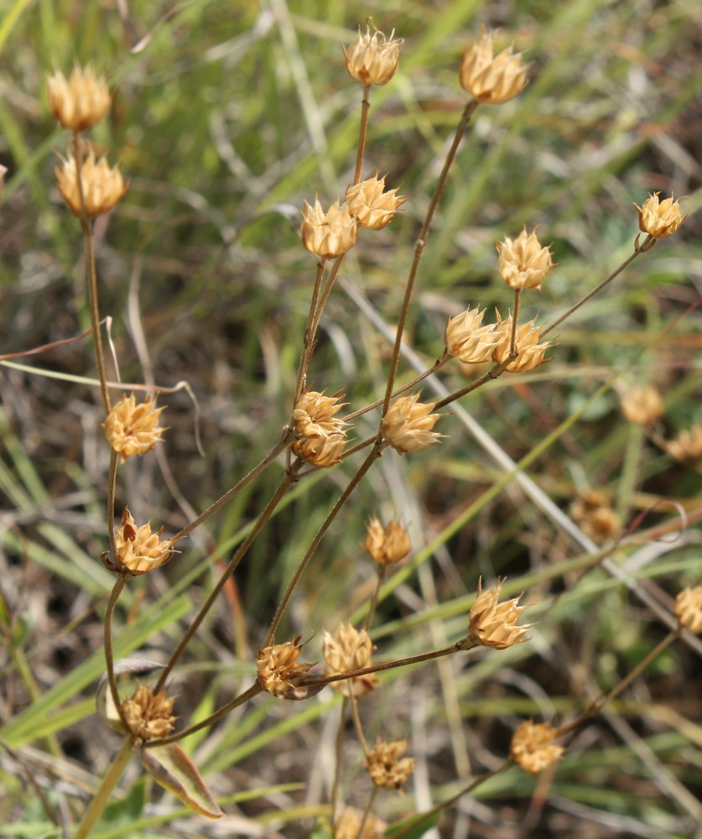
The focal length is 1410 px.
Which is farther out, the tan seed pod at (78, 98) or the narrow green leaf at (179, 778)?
The narrow green leaf
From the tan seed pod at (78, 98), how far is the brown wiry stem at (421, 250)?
1.2 in
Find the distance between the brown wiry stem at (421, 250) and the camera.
4.6 in
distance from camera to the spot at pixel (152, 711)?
5.1 in
